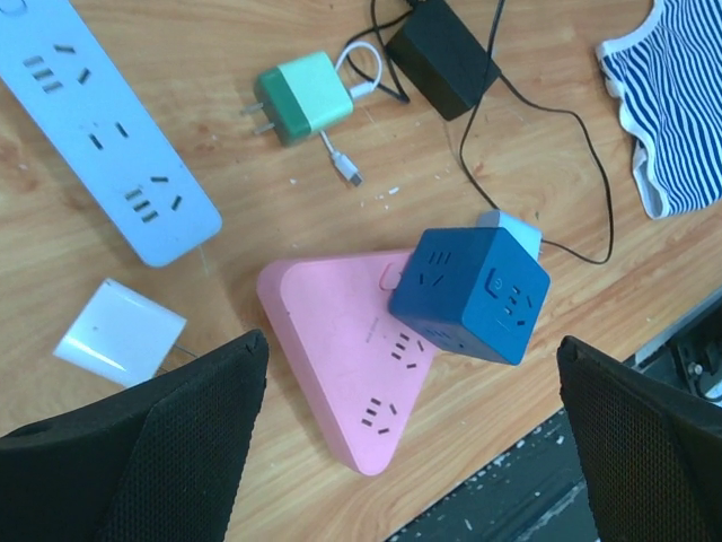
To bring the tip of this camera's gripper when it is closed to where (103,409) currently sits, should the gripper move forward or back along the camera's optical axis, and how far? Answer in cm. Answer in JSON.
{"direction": "back", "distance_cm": 5.7}

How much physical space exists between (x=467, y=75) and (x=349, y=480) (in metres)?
0.281

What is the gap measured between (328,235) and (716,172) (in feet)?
1.415

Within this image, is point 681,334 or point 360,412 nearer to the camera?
point 360,412

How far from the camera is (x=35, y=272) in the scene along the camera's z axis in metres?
0.253

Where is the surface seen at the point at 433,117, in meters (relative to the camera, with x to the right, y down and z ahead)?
(0.054, -0.112, 0.354)

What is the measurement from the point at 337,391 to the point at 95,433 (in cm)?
20.0

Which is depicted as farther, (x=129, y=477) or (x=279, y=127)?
(x=279, y=127)

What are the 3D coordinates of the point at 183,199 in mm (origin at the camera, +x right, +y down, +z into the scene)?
(-89, -36, 256)

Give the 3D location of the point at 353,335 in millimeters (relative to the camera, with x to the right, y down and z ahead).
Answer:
(-3, 36, 273)

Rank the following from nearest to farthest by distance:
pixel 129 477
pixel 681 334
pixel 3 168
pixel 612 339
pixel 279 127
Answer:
pixel 129 477
pixel 3 168
pixel 279 127
pixel 612 339
pixel 681 334

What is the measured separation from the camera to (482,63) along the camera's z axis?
336 millimetres

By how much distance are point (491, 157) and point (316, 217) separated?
0.504 feet

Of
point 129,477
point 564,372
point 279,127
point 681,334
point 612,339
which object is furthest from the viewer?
point 681,334

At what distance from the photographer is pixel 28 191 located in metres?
0.255

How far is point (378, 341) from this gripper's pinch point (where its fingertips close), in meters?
0.136

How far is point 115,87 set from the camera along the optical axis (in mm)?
247

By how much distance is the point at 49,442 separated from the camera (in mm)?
68

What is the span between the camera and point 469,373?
0.351m

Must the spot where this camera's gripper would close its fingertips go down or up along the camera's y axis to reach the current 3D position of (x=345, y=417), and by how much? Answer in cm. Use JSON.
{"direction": "down", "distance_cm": 6.1}

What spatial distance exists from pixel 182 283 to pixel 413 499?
8.05 inches

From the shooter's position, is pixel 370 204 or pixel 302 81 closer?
pixel 302 81

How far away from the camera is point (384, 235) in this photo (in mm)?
331

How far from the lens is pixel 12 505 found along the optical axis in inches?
2.36

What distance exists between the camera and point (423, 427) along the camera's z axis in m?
0.332

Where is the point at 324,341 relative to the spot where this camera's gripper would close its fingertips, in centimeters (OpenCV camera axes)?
(-3.4, 1.8, 11.5)

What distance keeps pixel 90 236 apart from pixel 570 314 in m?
0.346
